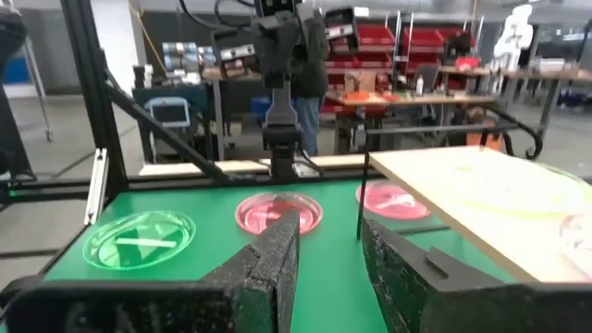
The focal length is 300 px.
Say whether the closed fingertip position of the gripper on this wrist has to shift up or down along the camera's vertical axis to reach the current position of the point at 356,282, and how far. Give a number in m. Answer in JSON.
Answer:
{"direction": "down", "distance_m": 0.129}

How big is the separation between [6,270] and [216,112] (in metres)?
1.612

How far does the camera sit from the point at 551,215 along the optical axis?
0.260m

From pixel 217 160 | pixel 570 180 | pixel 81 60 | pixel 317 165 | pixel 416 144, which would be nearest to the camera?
pixel 570 180

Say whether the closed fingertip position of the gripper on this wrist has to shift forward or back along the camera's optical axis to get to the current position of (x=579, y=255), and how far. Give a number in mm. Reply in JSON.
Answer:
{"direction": "forward", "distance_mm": 81}

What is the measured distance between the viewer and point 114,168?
59.0cm

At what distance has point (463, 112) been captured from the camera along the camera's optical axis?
2841 millimetres

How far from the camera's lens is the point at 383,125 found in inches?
112.33

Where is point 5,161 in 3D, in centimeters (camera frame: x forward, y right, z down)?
(58.1, -57.1, -1.1)

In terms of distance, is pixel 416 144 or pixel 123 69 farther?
pixel 123 69

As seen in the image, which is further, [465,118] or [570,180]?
[465,118]

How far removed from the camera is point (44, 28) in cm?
351.7

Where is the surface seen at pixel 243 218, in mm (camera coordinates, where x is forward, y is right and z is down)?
(514, -92, 88)

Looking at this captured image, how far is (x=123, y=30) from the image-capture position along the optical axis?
12.635ft

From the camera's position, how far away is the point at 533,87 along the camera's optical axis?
4.260 metres

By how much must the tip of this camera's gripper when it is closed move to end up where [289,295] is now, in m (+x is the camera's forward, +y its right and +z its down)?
(-0.027, -0.013, 0.017)

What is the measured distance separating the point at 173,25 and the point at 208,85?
163.6 centimetres

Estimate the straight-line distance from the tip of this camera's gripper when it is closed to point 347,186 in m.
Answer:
0.556

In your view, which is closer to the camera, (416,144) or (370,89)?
(370,89)

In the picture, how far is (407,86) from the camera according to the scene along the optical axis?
10.590 feet

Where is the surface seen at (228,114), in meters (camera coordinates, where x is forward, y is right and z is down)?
(2.743, -0.633, -0.484)

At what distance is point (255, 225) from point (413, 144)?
3.346 meters

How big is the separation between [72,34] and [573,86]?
6650 millimetres

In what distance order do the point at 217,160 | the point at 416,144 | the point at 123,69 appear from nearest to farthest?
the point at 217,160
the point at 416,144
the point at 123,69

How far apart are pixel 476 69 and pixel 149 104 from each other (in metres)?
3.353

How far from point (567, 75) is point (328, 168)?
11.477 feet

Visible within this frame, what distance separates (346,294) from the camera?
0.364 m
